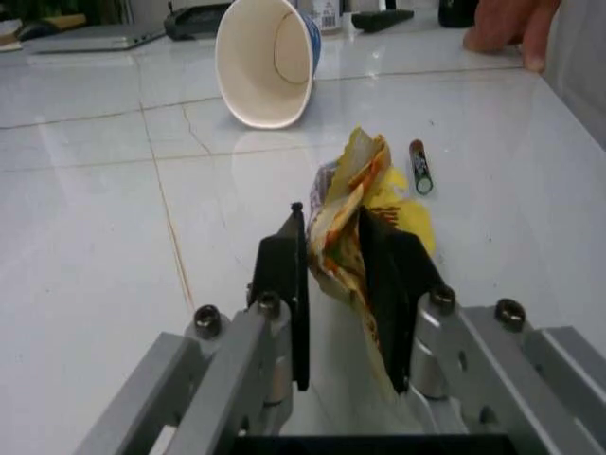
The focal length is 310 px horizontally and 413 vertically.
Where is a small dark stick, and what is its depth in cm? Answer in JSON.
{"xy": [418, 165], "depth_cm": 21.4}
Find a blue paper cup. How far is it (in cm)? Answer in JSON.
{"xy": [265, 62], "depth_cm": 34.7}
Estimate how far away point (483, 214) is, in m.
0.186
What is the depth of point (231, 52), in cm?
30.3
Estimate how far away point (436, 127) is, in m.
0.272
